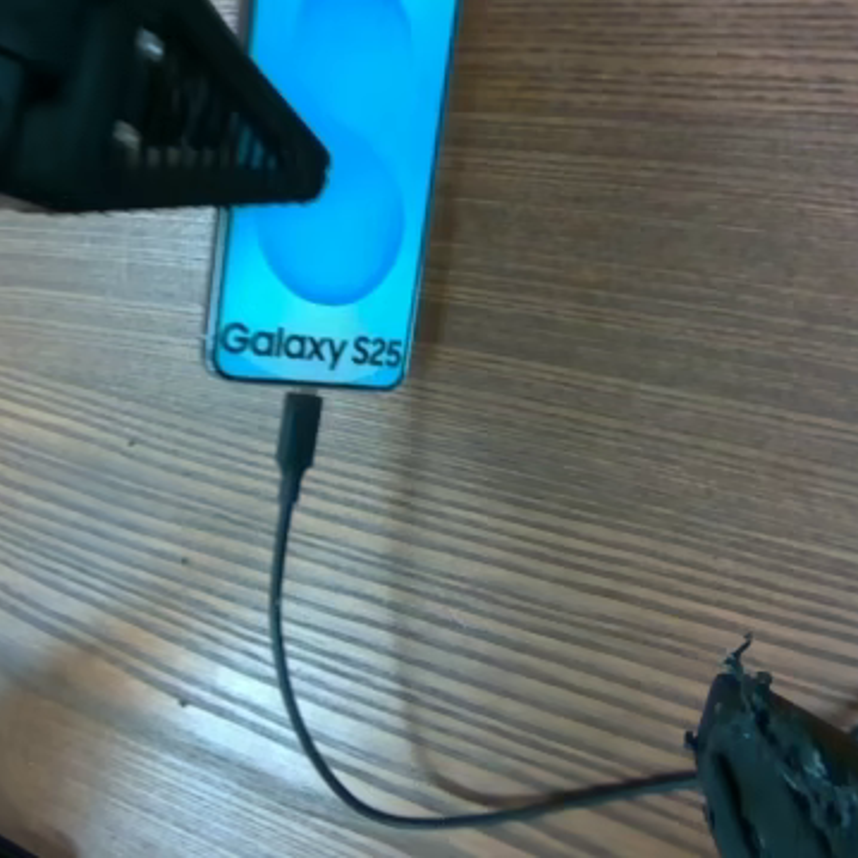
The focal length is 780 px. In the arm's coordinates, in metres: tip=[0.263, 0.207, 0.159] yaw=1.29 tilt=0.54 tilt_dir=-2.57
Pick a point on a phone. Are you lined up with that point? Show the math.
Phone: pixel (321, 261)
Spot straight below the gripper: (547, 495)
Gap right in the image ~ -0.062 m
Gap up in the image ~ 0.073 m
Image right, in the arm's axes = (cos(yaw), sin(yaw)) = (cos(1.29), sin(1.29)) = (0.277, 0.961)
Image up, in the arm's axes = (-sin(yaw), cos(yaw)) = (-0.961, 0.277)
Move = gap right * image right + gap up * image up = -0.062 * (0.277, 0.961) + 0.073 * (-0.961, 0.277) = (-0.087, -0.039) m
New position = tip + move = (0.263, 0.207) + (-0.087, -0.039) = (0.176, 0.168) m
Distance to move = sqrt((-0.087)**2 + (-0.039)**2) = 0.095 m
Lined up (within 0.02 m)? 0.095 >= 0.02, so no
